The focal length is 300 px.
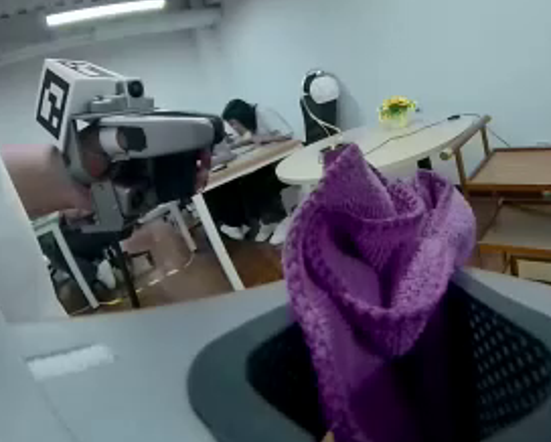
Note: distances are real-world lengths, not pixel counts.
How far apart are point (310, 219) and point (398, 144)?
110.3 cm

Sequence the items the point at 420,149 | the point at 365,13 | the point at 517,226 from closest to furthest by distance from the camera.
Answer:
the point at 517,226 < the point at 420,149 < the point at 365,13

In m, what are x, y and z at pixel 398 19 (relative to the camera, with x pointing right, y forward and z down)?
(0.708, 1.580, -1.292)

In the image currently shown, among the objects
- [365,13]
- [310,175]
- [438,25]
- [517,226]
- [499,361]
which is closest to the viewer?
[499,361]

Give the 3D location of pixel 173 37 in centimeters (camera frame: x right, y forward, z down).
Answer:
(-150.9, 377.4, -222.2)

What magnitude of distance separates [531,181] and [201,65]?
431.2 centimetres

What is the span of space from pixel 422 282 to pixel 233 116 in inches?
93.15

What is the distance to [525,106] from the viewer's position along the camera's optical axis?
3.936ft

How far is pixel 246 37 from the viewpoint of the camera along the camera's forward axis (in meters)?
3.219

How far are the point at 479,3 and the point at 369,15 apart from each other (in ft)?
2.757

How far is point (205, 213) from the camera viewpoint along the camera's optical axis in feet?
6.148

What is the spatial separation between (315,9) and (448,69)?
1318mm

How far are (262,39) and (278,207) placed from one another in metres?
1.818

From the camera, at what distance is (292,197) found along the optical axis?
2498 mm

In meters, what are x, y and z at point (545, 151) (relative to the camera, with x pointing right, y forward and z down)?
(0.788, 0.656, -0.163)

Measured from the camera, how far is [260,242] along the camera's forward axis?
264.7 cm

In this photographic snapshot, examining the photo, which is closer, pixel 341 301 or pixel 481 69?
pixel 341 301

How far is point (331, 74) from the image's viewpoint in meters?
2.359

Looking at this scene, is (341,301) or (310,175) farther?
(310,175)

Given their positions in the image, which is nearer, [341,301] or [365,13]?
[341,301]

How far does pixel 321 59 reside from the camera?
2377mm

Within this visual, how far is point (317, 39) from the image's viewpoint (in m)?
2.298

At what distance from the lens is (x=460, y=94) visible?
150.2cm
